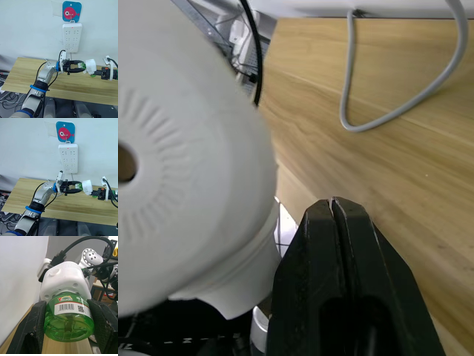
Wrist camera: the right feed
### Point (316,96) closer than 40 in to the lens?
Yep.

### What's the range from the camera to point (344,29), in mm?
Approximately 405 mm.

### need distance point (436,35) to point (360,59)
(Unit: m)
Approximately 0.109 m.

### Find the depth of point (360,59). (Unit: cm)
Approximately 36.8 cm.

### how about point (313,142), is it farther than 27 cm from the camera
Yep.

